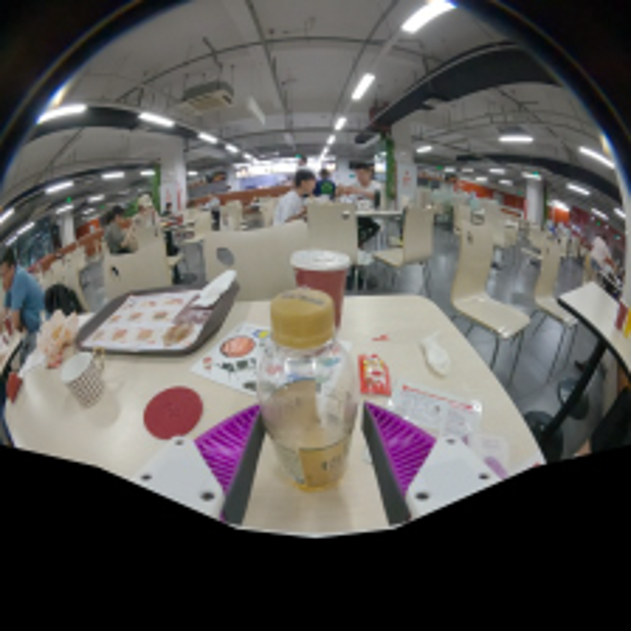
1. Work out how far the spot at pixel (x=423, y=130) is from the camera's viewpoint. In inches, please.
Maybe 189.7 inches.
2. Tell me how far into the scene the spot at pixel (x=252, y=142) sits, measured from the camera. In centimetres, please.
Close to 591.0 centimetres.
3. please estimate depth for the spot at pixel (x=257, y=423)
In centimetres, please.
I'd estimate 12.1 centimetres.
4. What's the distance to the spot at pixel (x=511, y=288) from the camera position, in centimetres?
Roughly 242.0 centimetres.
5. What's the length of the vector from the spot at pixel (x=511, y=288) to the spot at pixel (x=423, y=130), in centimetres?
About 530.9 centimetres, straight-line.
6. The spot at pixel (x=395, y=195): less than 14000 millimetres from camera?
yes
